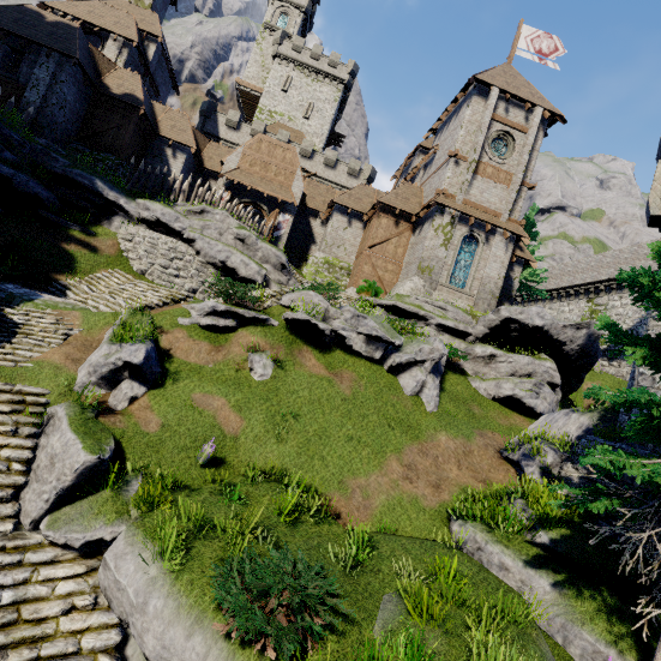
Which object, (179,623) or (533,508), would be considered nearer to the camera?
(179,623)

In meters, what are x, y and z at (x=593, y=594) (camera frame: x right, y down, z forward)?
(5.53, 5.58, 8.44)

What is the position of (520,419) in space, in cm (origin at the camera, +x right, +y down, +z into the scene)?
(932, 438, 1950)

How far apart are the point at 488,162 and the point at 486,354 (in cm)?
1413

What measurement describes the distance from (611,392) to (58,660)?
10435 millimetres

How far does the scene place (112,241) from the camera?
63.6ft

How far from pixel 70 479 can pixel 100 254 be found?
1416cm

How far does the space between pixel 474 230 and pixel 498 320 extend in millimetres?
7419

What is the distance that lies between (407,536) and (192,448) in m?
6.38

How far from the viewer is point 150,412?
11.1 meters

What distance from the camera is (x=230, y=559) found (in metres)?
6.82

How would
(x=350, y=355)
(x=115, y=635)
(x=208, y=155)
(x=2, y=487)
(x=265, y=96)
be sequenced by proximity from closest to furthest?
(x=115, y=635)
(x=2, y=487)
(x=350, y=355)
(x=208, y=155)
(x=265, y=96)

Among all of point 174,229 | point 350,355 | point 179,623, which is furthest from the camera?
point 174,229

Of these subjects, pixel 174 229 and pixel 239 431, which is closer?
pixel 239 431

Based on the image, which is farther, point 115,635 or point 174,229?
point 174,229

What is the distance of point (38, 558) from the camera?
723 cm

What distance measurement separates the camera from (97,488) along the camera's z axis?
27.8 ft

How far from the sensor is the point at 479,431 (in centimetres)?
1651

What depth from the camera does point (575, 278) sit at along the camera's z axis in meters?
34.8

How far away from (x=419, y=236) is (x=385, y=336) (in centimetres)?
1369

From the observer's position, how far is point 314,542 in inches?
345

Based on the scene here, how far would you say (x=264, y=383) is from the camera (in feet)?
44.8

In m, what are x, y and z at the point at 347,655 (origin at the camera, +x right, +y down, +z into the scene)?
(0.24, 4.83, 5.75)
